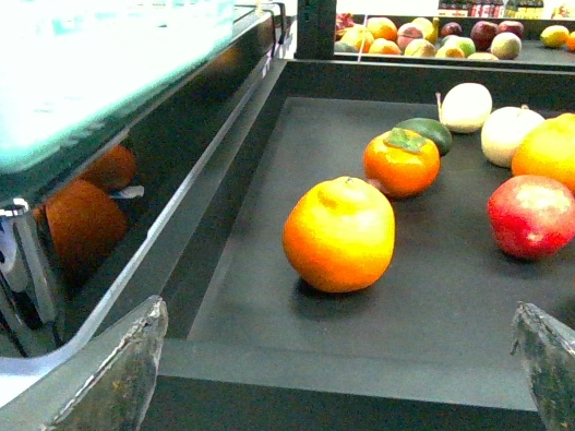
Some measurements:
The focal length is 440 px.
If you measured straight from pixel 572,402 to pixel 494,199 with a ruler, what would you get in cm? Leave out the unit. 36.7
Along the viewing direction, how far away is the red fruit @ 532,215 in cm? Leave out the unit. 37.5
what is distance of the persimmon @ 399,163 to the camera
I need it in cm. Leave out the unit. 49.1
Estimate the camera's range to pixel 262,275. I need it in cm. Leave out the unit. 38.5
